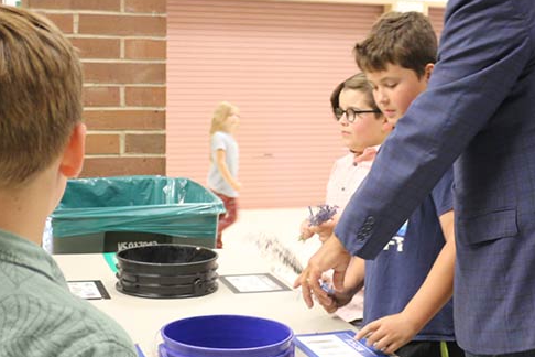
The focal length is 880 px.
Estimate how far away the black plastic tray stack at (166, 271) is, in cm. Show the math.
Endpoints: (116, 274), (217, 274)
Physical size ~ 25.2 cm
Size in the image = 217 - 116 = 101 px
Depth = focal length * physical size / size in the image = 880 * 25.2 / 101 = 219.6 cm
